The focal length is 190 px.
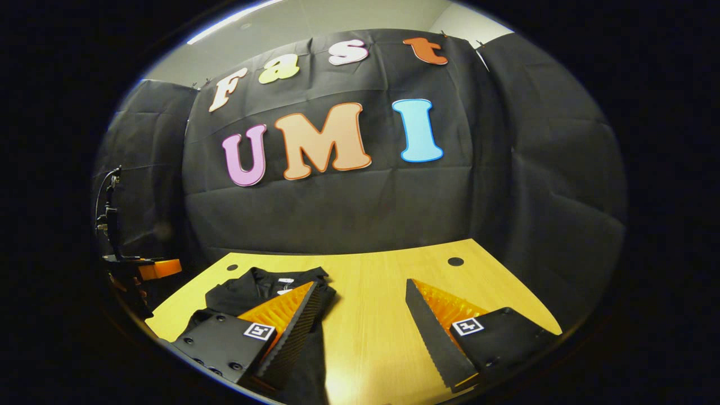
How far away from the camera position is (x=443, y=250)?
1.898 feet

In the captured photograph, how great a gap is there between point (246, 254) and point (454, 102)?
3.921 feet

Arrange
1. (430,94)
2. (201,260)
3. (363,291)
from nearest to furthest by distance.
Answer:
(363,291) → (430,94) → (201,260)

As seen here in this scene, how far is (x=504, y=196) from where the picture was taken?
603 mm

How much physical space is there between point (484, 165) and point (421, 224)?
382 millimetres

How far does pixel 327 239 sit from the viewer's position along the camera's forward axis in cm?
74.8

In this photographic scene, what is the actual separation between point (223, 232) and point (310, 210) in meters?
0.545

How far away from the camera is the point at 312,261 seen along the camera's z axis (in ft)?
2.103

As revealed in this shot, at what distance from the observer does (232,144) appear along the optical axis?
2.171 ft

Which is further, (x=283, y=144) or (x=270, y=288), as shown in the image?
(x=283, y=144)

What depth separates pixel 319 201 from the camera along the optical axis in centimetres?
70.8

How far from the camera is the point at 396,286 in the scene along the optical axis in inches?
17.47

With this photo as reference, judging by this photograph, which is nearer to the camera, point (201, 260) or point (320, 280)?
point (320, 280)

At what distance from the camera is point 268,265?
642 mm

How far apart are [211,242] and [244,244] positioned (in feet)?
0.944

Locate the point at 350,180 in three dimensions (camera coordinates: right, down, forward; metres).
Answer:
(-0.021, -0.167, 0.671)

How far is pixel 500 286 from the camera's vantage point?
1.096ft

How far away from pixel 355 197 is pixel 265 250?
52.0 cm

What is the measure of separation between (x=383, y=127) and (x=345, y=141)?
0.505 feet

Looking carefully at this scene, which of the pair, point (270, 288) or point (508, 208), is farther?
point (508, 208)

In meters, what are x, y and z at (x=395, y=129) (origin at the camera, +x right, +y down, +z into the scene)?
(0.142, -0.378, 0.596)

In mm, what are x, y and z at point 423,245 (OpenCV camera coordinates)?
(270, 115, 704)

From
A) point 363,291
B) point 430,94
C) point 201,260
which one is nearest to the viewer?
point 363,291
